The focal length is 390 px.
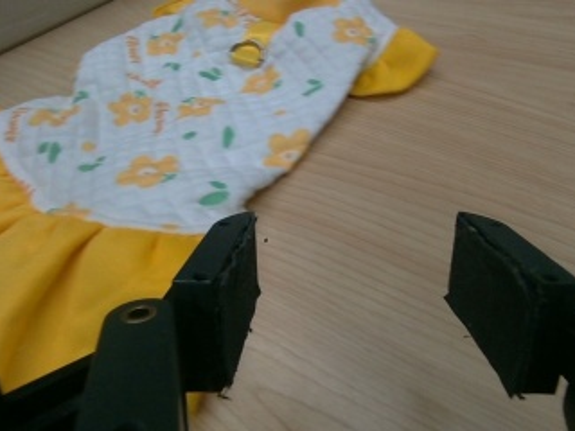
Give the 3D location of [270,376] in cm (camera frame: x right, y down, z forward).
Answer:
(-0.6, 5.9, 14.3)

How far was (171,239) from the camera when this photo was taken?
17.5 centimetres

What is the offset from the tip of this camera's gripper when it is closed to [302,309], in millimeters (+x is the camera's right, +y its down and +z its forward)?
(-12, 32, 47)

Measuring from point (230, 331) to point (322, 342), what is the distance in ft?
0.259

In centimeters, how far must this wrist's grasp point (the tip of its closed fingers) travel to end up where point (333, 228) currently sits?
7.1

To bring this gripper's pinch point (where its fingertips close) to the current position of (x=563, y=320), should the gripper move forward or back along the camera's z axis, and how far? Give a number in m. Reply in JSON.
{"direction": "back", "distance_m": 0.048}

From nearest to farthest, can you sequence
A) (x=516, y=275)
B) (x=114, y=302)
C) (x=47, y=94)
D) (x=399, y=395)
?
(x=516, y=275)
(x=399, y=395)
(x=114, y=302)
(x=47, y=94)

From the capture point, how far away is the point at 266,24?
286 mm

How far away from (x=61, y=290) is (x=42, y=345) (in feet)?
0.072

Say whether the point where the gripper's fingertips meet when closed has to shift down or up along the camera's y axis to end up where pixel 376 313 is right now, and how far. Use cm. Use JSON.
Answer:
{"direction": "down", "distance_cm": 3.2}

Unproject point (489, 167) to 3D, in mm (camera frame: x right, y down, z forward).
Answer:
(104, -25, 193)

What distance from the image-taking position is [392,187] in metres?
0.193

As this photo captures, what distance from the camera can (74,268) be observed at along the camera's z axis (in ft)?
0.563

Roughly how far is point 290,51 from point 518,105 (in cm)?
14.5

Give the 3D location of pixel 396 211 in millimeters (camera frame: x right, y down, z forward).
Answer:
(52, -2, 183)

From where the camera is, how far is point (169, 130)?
23.0cm

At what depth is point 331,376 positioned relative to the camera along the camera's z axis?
13.9 centimetres

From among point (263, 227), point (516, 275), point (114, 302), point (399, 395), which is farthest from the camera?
point (263, 227)

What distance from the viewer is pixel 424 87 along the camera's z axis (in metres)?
0.244

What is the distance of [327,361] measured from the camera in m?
0.143

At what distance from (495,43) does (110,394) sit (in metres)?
0.314

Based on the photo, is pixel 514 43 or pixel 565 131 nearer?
pixel 565 131

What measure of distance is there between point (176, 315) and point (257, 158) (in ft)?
0.480

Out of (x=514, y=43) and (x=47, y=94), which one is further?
(x=47, y=94)

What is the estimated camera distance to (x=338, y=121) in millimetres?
233

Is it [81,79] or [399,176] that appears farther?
[81,79]

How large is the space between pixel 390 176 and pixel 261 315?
96mm
